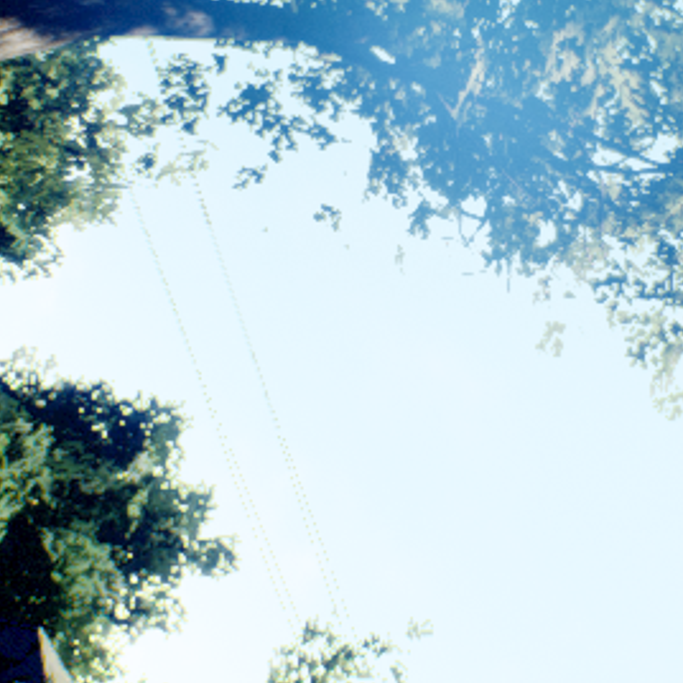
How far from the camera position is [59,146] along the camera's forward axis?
3128 cm

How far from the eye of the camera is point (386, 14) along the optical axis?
12.0m

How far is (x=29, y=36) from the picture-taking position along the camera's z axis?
6.61 meters

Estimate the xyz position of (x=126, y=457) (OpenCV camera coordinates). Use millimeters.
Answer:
(-17761, 8918, 78092)

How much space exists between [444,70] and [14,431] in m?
67.9

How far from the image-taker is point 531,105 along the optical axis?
11.0m

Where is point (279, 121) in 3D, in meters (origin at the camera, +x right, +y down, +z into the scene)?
(-0.82, -3.13, 11.23)

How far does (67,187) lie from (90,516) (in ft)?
96.6

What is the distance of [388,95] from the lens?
53.7ft

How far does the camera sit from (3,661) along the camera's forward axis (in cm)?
5896

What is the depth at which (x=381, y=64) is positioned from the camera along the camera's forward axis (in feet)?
27.4

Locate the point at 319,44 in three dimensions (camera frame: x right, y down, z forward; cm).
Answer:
(-22, -319, 841)

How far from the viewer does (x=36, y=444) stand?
252 ft

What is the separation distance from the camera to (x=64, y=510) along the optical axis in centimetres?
7733
